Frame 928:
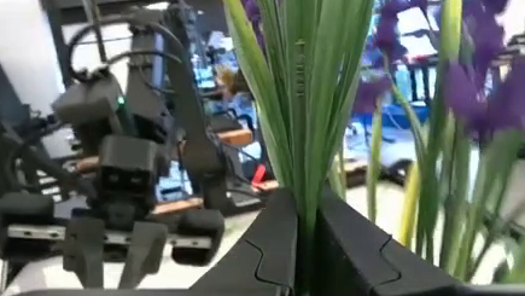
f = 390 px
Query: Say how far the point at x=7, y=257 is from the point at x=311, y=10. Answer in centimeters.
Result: 36cm.
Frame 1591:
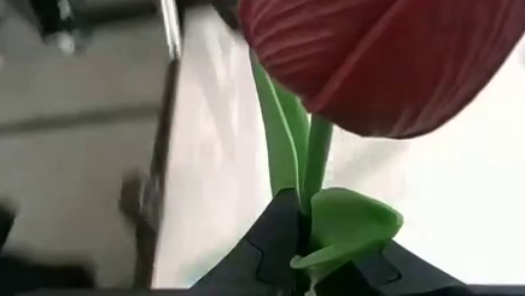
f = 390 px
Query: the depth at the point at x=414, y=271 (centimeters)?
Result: 6cm.
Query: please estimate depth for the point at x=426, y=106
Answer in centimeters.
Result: 7cm.
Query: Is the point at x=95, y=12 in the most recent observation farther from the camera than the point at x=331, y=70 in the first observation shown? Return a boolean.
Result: True
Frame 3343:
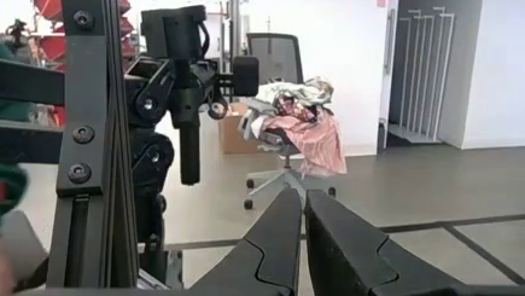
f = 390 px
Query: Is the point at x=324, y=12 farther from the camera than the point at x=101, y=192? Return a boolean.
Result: True
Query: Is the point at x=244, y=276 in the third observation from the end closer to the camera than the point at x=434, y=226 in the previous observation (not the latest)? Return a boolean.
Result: True
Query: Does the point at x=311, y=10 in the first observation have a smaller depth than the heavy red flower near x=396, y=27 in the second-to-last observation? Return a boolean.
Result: False
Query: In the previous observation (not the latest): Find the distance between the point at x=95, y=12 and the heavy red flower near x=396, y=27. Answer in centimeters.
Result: 78cm.
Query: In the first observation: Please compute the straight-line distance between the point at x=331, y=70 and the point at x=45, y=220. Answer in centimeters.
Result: 33cm.
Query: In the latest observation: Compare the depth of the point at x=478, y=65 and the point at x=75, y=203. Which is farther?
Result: The point at x=478, y=65.
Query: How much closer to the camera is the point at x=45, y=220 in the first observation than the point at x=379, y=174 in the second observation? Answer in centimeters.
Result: 11cm.
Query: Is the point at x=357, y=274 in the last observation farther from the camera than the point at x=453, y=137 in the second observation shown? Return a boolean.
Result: False
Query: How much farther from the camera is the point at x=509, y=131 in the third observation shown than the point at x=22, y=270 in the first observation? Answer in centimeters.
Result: 291cm.
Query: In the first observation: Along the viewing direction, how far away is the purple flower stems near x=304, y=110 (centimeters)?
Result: 10cm.
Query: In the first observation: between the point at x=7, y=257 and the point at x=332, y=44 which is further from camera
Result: The point at x=7, y=257.
